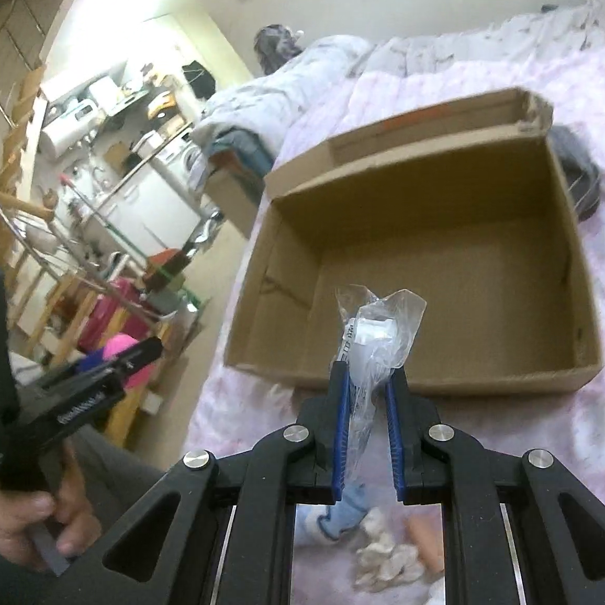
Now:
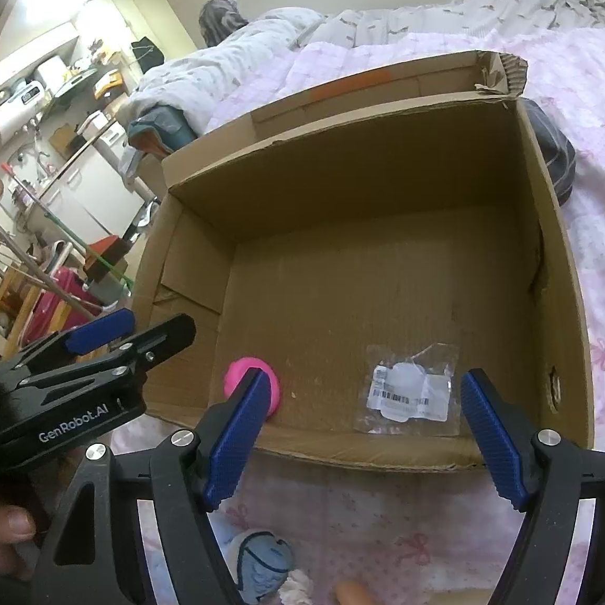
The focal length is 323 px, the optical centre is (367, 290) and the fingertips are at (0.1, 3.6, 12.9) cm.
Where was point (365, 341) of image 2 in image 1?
[435, 323]
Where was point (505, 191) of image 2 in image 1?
[542, 207]
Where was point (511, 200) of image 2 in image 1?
[546, 214]
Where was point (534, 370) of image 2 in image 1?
[567, 338]
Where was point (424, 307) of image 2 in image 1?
[481, 296]
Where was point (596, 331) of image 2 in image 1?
out of view
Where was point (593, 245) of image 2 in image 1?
out of view
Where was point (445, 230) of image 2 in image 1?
[495, 237]
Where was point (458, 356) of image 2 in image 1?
[509, 332]
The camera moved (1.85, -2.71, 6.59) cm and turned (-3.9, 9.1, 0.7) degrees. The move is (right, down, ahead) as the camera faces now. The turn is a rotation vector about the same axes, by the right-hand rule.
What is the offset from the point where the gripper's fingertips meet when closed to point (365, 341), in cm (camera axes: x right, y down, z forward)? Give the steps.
Same point in image 1: (435, 323)
Lens distortion: small
With the camera's turn undone = (435, 323) rotated by (3.9, -9.1, -0.7) degrees = (383, 300)
Shift in y = 300 - 341 = -41 px
Pixels from centre = 300 - 290 = 10 px
Depth = (focal length * move down - pixels from centre * move ahead) / shift = (323 * (-2.71) - 10 * 6.59) / (-41) = (-875.33 - 65.9) / (-41) = -941.23 / (-41) = 23.0 cm
Right of the camera = (x - centre x) * depth / focal length = (365 - 367) * 23.0 / 323 = -0.1 cm
Down from the camera = (y - centre y) * depth / focal length = (341 - 290) * 23.0 / 323 = 3.6 cm
Offset = (right, down, depth) - fingertips = (-0.1, 3.6, 23.0) - (0.1, 3.6, 12.9) = (-0.2, 0.0, 10.1) cm
Is that point where the fingertips would close? no
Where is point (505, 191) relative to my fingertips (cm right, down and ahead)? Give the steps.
Same point in image 1: (542, 207)
Lens distortion: too large to triangulate
Depth by eye ~ 21.7 cm
Right of the camera ~ 10.3 cm
Down from the camera ~ -7.4 cm
Offset = (right, down, depth) - fingertips = (10.3, -7.4, 21.7) - (0.1, 3.6, 12.9) = (10.2, -11.0, 8.8) cm
Is that point where the fingertips would close? no
